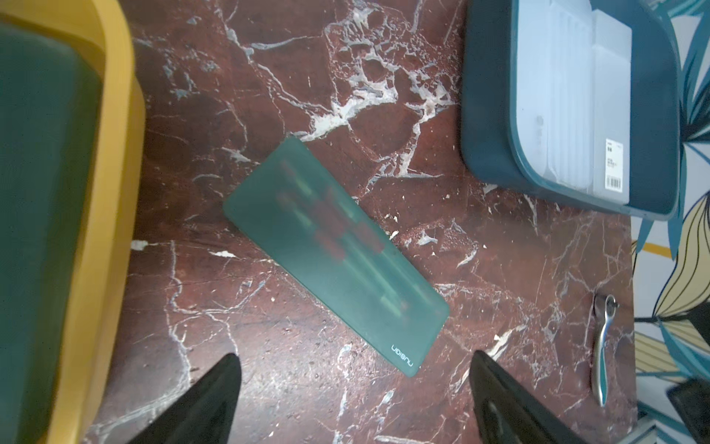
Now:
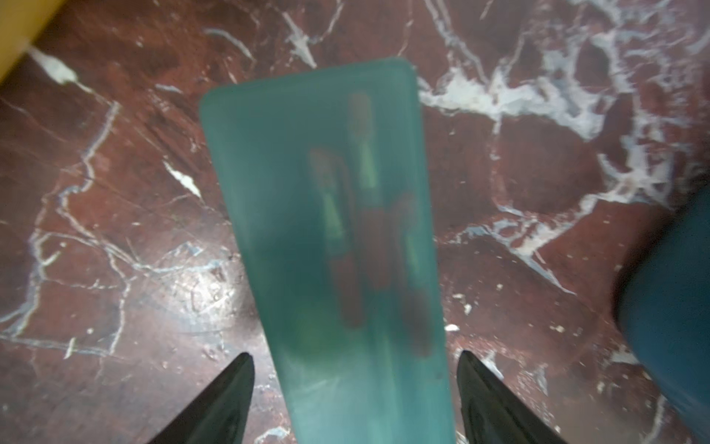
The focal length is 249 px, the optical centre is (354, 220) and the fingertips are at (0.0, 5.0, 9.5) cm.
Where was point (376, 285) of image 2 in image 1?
[340, 233]
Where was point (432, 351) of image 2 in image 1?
[384, 244]
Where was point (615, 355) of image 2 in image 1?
[485, 189]
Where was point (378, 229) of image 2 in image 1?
[325, 209]
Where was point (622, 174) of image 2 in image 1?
[423, 105]
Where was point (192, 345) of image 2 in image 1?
[276, 331]
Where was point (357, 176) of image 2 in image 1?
[301, 193]
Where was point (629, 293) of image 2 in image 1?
[463, 156]
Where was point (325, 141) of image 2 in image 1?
[280, 189]
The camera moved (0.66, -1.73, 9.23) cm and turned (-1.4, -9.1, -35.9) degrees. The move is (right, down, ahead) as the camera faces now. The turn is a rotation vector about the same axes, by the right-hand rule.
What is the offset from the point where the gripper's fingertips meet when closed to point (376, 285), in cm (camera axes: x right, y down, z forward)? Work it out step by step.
Same point in image 1: (340, 233)
Lens distortion: small
Without the rotation = (340, 233) rotated by (1.4, 9.1, 35.9) degrees = (374, 229)
Disparity in y = 229 - 285 = -56 px
Pixels from centre = 229 - 220 = 9 px
Depth = (focal length * move down - pixels from centre * move ahead) / disparity = (249 * (-1.73) - 9 * 9.23) / (-56) = (-430.77 - 83.07) / (-56) = -513.84 / (-56) = 9.2 cm
Right of the camera = (x - centre x) * depth / focal length = (376 - 354) * 9.2 / 249 = 0.8 cm
Down from the camera = (y - centre y) * depth / focal length = (285 - 220) * 9.2 / 249 = 2.4 cm
From the fingertips = (right, down, depth) - fingertips = (0.8, 2.4, 9.2) - (0.0, 5.0, 9.5) = (0.8, -2.6, -0.3) cm
Would the fingertips close on that exact spot? no
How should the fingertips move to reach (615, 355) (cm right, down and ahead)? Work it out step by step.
Same point in image 1: (485, 189)
Lens distortion: small
Without the rotation = (485, 189) rotated by (1.4, 9.1, 35.9) degrees = (532, 284)
Disparity in x = 532 - 615 = -83 px
Pixels from centre = 532 - 354 = 178 px
Depth = (focal length * move right - pixels from centre * move ahead) / disparity = (249 * 0.66 - 178 * 9.23) / (-83) = (164.34 - 1642.94) / (-83) = -1478.6 / (-83) = 17.8 cm
Right of the camera ~ 18.8 cm
Down from the camera ~ 9.1 cm
From the fingertips = (right, down, depth) - fingertips = (18.8, 9.1, 17.8) - (0.0, 5.0, 9.5) = (18.8, 4.1, 8.3) cm
Would the fingertips close on that exact spot? no
